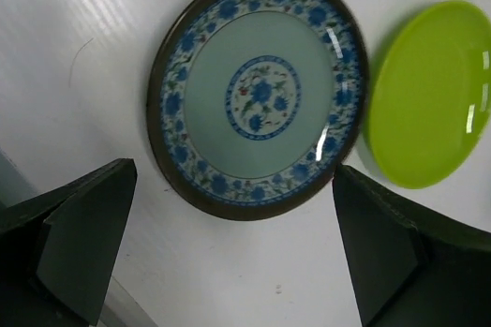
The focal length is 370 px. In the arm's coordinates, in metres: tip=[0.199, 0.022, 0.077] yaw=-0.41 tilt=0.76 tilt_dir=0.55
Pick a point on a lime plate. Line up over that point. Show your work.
Lime plate: pixel (432, 93)
Spot straight below the gripper: (178, 128)
Gap right in the image ≈ 0.212 m
Gap up in the image ≈ 0.003 m
Image right, in the arm's axes = (cos(yaw), sin(yaw)) = (cos(-0.41), sin(-0.41)) = (0.917, -0.399)
Image up, in the arm's axes = (-sin(yaw), cos(yaw)) = (0.399, 0.917)
Move = gap right × image right + gap up × image up = 0.212 × (0.917, -0.399) + 0.003 × (0.399, 0.917) = (0.196, -0.082) m
Target = tip + move = (0.199, 0.022) + (0.196, -0.082) = (0.395, -0.060) m
Length of the move = √(0.196² + (-0.082)²) = 0.212 m
Lined up to begin with (within 0.02 m)? 0.212 ≥ 0.02, so no
